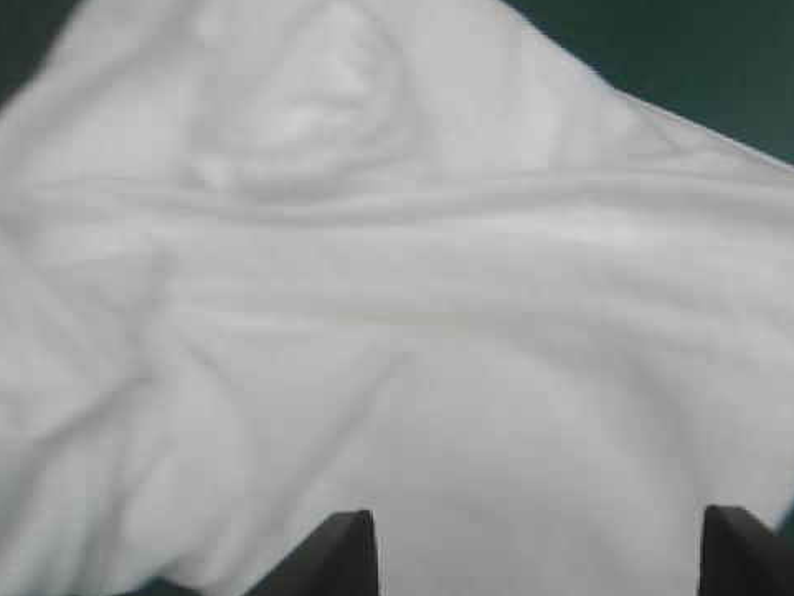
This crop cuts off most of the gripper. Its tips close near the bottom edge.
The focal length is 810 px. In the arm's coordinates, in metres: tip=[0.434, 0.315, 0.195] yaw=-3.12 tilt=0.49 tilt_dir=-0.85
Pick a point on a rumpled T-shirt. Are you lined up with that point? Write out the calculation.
Rumpled T-shirt: at (456, 359)
Spot straight below the gripper: (640, 482)
Offset right in the image ≈ -0.053 m
Offset up in the image ≈ 0.031 m
Image right, in the arm's axes = (cos(yaw), sin(yaw)) = (cos(-3.12), sin(-3.12)) = (-1.000, -0.022)
Image up, in the arm's axes = (-sin(yaw), cos(yaw)) = (0.022, -1.000)
Move = offset right · image right + offset up · image up = -0.053 · (-1.000, -0.022) + 0.031 · (0.022, -1.000) = (0.054, -0.030) m
Goal = tip + move = (0.434, 0.315) + (0.054, -0.030) = (0.488, 0.285) m
Distance to move = √(0.054² + (-0.030)²) = 0.062 m
Lined up (within 0.02 m)? 0.062 ≥ 0.02, so no
